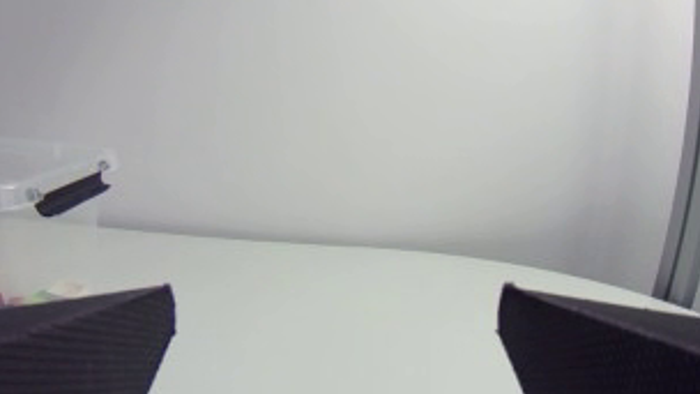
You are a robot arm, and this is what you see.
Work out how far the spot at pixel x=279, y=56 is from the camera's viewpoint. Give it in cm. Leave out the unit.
75.9
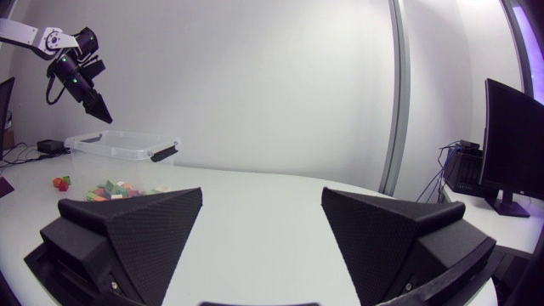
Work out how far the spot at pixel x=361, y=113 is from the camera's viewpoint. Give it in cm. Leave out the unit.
81.9
